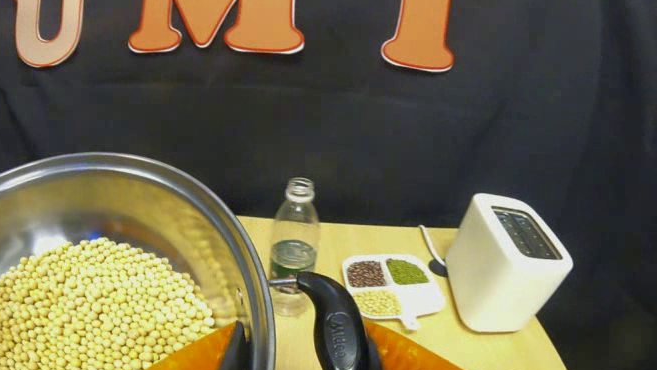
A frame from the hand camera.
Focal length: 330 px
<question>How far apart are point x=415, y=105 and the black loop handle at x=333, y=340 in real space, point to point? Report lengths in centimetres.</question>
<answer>Estimated: 61.3 centimeters.</answer>
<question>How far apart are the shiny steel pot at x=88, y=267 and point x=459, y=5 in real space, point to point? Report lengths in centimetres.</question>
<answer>Estimated: 74.8 centimeters.</answer>
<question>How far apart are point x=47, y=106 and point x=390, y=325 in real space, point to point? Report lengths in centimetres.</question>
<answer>Estimated: 87.7 centimeters.</answer>
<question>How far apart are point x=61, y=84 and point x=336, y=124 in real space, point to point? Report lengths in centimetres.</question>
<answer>Estimated: 63.6 centimeters.</answer>
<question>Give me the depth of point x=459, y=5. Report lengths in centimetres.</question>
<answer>Its depth is about 52.7 centimeters.</answer>
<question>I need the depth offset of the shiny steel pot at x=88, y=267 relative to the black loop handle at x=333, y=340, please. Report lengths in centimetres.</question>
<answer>The gap is 5.9 centimeters.</answer>
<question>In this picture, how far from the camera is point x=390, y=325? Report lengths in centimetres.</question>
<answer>I'd say 42.2 centimeters.</answer>
